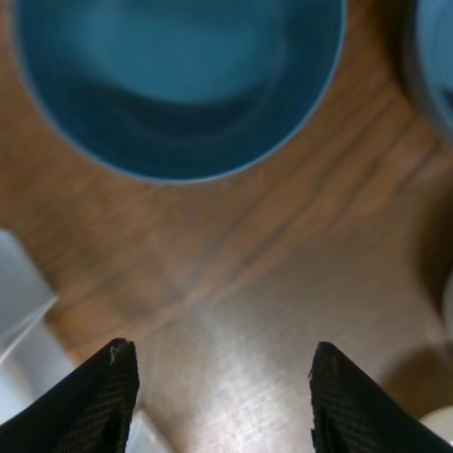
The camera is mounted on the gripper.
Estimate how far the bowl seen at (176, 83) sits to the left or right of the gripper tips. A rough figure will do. left 3 cm
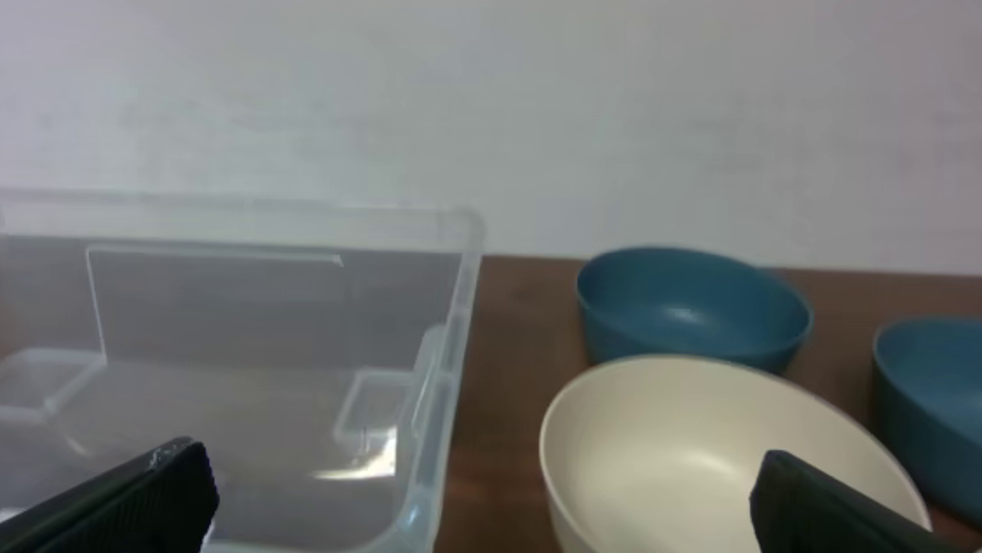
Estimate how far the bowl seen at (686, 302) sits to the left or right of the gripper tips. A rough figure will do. right 18 cm
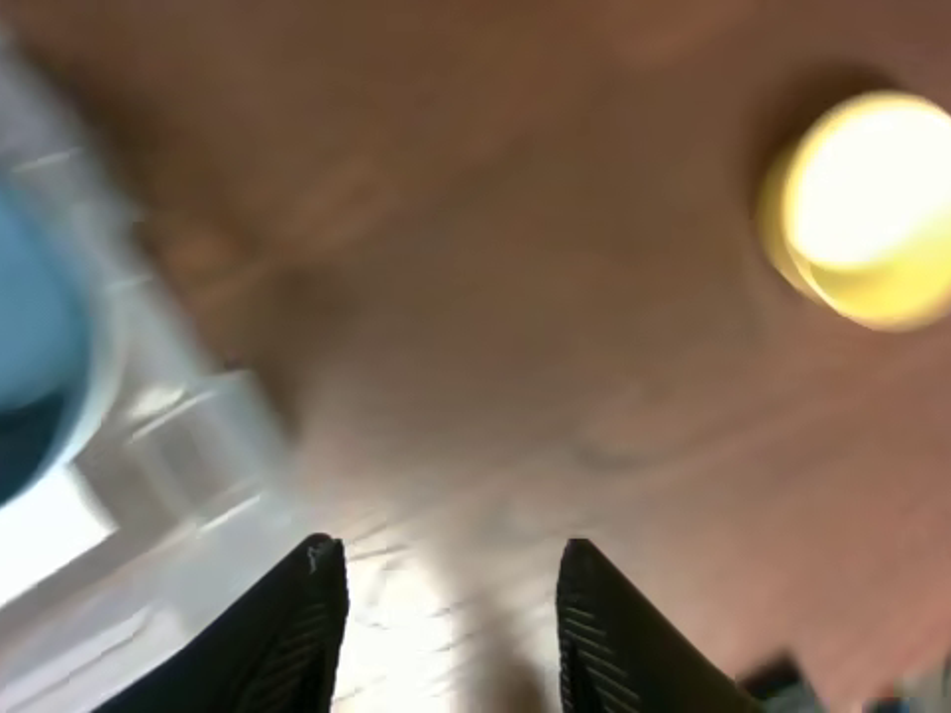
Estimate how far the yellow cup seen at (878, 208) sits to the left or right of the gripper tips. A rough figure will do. right 26 cm
